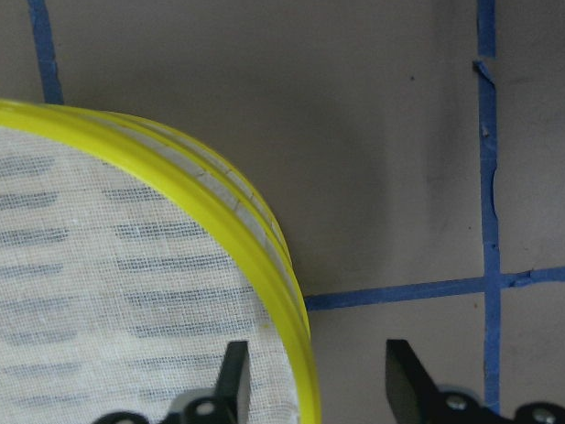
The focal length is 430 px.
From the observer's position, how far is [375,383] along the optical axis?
0.27 metres

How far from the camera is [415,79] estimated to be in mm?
238

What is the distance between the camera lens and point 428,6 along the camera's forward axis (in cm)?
23.1

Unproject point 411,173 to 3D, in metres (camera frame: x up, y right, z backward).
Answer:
(0.022, 0.075, -0.248)

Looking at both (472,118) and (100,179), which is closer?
(100,179)

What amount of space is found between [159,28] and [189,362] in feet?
0.57

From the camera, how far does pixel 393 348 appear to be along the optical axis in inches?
5.75

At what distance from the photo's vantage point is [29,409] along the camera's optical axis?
6.83 inches

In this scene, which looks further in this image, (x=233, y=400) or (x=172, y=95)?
(x=172, y=95)

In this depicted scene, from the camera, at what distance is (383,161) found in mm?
247

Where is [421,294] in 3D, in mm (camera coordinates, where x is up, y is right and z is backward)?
(-51, 86, -262)

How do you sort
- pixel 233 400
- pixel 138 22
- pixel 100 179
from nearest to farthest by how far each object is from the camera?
pixel 233 400 → pixel 100 179 → pixel 138 22

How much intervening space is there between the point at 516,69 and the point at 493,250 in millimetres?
106

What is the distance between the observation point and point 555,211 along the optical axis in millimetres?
254

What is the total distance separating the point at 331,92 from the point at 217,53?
66 millimetres

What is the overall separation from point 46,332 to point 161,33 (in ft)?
0.53

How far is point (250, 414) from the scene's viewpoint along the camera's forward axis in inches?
6.73

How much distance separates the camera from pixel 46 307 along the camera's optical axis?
0.16 meters

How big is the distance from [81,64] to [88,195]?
119mm

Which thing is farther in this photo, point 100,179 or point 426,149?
point 426,149

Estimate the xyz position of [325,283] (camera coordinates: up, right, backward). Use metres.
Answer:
(-0.044, 0.026, -0.260)

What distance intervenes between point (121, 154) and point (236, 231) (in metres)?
0.04

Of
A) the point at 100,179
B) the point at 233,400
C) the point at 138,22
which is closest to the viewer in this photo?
the point at 233,400
